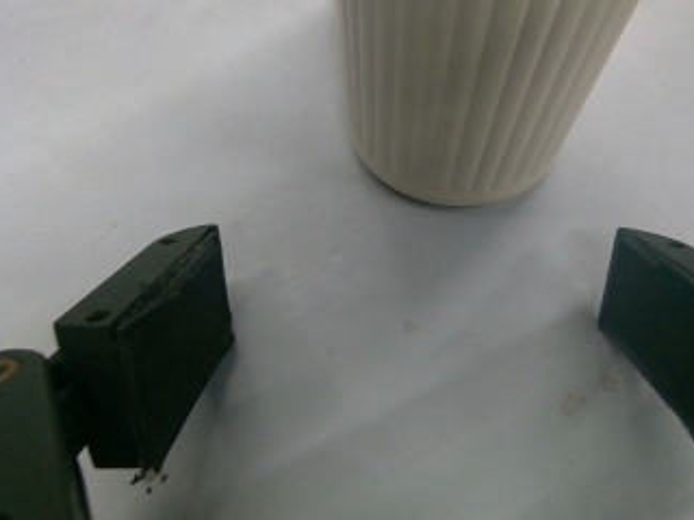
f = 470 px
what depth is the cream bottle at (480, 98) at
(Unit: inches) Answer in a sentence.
From the lens, the cream bottle at (480, 98) is about 3.3 in away.
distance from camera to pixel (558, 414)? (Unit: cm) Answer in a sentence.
In camera coordinates, pixel (558, 414) has a depth of 9.2 cm.
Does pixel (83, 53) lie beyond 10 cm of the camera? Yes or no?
yes
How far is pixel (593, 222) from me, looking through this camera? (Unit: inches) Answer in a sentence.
From the viewpoint of this photo, pixel (593, 222) is 4.4 in away.
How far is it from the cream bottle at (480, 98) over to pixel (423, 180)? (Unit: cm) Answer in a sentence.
As the crow flies, the cream bottle at (480, 98) to pixel (423, 180) is 2.6 cm.
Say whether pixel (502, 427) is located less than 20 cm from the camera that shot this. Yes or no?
yes
